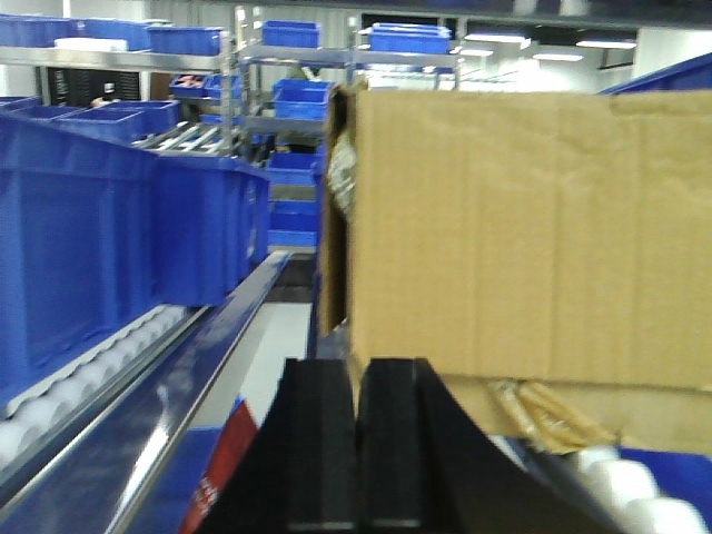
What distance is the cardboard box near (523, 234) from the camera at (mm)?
Roughly 304 mm from the viewpoint.
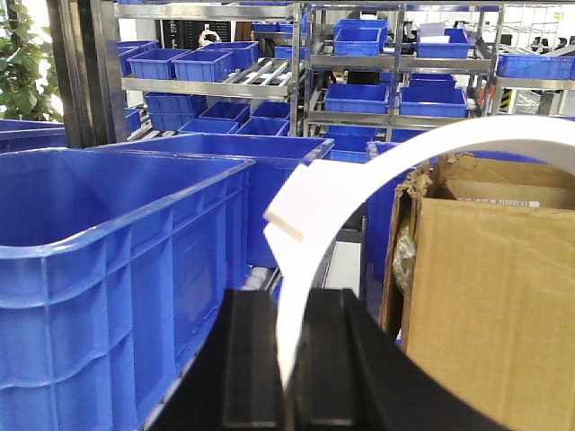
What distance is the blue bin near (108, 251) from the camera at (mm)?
Roughly 284 mm from the viewpoint.
